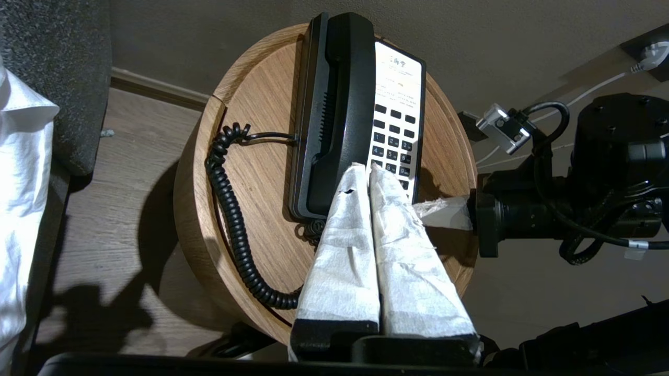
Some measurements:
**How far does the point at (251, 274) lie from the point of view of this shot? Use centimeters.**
about 31.4 cm

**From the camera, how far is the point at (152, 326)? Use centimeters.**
about 79.4 cm

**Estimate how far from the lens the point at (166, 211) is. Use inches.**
about 33.1 in

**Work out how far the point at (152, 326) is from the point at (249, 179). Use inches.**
about 26.0 in

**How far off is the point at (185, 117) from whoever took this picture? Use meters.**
about 0.892 m

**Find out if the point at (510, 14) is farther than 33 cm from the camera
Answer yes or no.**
yes

